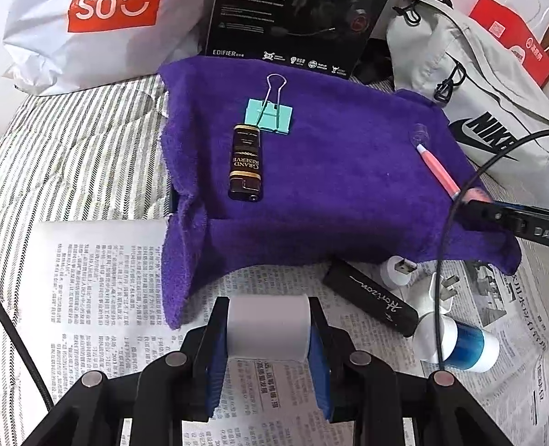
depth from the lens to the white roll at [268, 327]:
9.8cm
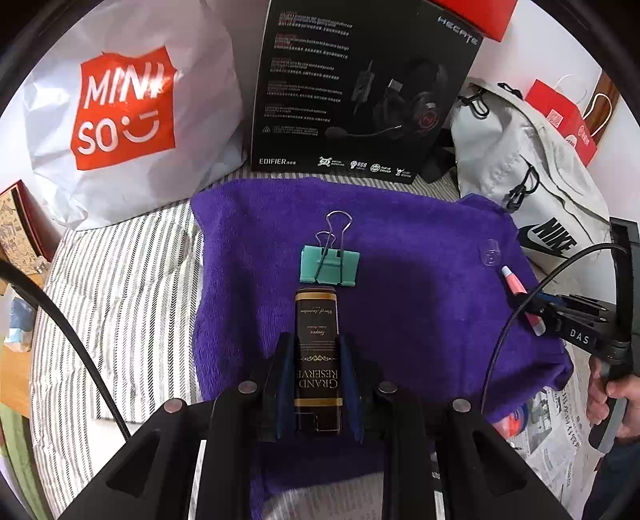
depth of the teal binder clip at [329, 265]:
17.6cm
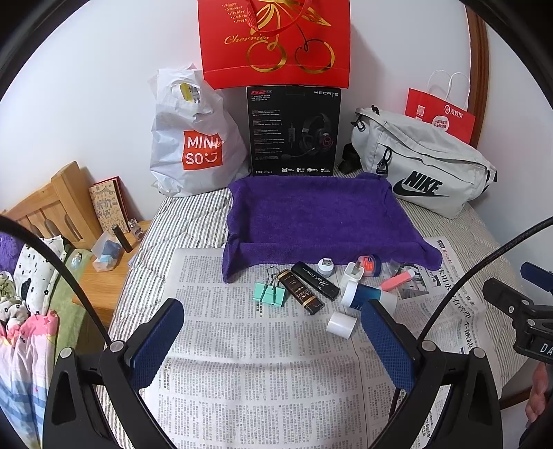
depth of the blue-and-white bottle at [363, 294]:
24.9cm
